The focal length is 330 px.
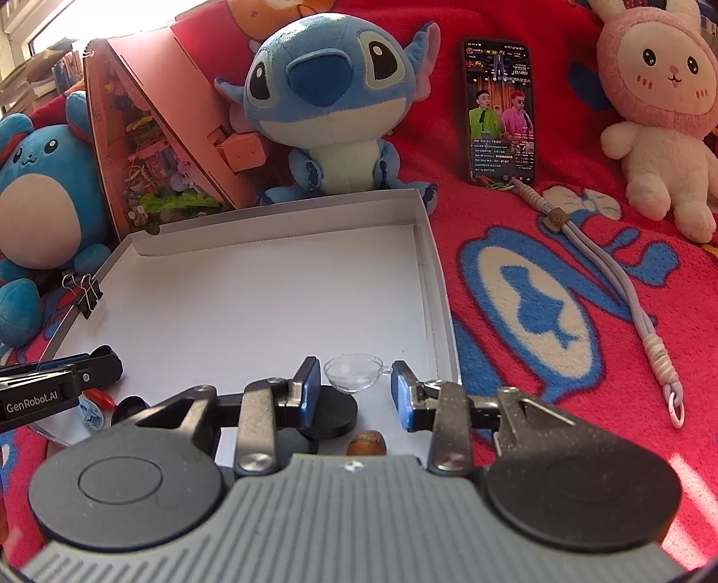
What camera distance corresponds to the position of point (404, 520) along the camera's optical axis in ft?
0.138

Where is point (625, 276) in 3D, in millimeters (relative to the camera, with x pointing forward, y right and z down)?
(177, 188, -6)

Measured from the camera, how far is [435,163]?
33.3 centimetres

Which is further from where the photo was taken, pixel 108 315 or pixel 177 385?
pixel 108 315

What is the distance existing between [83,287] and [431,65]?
0.390m

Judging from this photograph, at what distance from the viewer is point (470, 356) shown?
0.177 meters

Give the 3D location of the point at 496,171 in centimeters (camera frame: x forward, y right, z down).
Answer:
(31.1, 14.7, -11.8)

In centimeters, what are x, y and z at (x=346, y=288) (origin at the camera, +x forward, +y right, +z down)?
(23.0, -0.6, 0.2)

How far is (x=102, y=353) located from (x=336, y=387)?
18.2cm

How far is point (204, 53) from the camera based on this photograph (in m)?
0.272

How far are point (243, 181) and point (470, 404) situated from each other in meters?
0.288

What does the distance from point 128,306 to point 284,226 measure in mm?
162

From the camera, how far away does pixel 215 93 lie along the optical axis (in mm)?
292

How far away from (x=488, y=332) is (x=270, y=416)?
0.149m

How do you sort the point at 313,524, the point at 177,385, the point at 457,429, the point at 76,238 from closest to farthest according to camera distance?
the point at 313,524
the point at 457,429
the point at 177,385
the point at 76,238

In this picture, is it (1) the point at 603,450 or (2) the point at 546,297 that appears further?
(2) the point at 546,297

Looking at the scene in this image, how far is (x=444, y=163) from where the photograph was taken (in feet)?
1.083

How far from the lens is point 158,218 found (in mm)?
300

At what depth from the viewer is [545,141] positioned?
0.294 metres

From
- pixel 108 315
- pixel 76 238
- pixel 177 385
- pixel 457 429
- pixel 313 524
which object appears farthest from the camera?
pixel 76 238

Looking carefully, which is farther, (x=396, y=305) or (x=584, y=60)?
(x=584, y=60)

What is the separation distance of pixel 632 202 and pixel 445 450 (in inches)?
13.32

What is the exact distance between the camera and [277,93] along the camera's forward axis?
0.215 m
